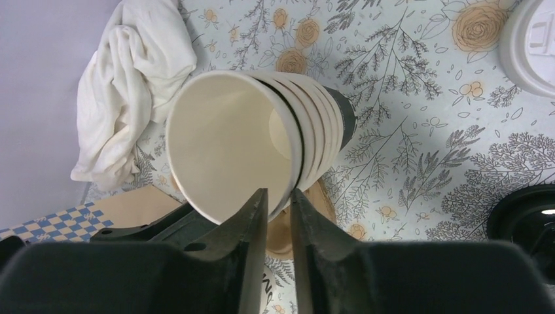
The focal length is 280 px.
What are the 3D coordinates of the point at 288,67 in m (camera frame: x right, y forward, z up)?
(0.010, 0.332, 0.109)

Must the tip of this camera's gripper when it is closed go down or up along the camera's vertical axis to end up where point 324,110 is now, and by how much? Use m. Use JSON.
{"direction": "up", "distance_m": 0.050}

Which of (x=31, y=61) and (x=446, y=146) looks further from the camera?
(x=31, y=61)

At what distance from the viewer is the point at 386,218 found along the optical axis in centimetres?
31.3

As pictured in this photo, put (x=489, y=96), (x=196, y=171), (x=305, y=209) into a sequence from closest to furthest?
(x=305, y=209)
(x=196, y=171)
(x=489, y=96)

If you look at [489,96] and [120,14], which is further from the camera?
[120,14]

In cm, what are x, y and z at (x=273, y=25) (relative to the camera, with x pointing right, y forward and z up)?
(-0.8, 33.1, 15.8)

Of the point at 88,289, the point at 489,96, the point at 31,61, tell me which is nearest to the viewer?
the point at 88,289

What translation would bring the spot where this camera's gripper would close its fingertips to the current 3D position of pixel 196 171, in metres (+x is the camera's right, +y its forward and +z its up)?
(-0.053, 0.031, 0.011)

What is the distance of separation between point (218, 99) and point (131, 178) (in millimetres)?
417

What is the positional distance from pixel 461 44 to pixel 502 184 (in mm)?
132

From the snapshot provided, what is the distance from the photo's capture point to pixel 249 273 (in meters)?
0.082

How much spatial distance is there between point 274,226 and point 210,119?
7.79 inches

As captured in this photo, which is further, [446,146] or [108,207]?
[108,207]

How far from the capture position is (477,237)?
27.3 centimetres

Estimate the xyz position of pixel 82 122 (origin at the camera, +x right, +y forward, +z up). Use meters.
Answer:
(-0.322, 0.456, 0.061)

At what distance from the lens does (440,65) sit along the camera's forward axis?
0.260m

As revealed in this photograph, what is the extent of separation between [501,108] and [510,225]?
0.335ft

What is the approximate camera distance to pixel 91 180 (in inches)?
21.27

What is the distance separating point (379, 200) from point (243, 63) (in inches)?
9.21

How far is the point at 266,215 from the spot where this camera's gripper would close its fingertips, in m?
0.015

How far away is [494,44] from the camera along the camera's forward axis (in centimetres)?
23.8

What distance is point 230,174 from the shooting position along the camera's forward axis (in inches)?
7.78

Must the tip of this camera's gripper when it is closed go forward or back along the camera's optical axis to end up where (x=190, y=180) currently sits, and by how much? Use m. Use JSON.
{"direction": "forward", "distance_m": 0.028}

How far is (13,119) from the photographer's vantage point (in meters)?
0.410

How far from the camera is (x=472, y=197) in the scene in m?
0.269

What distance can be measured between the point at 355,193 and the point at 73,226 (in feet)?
1.175
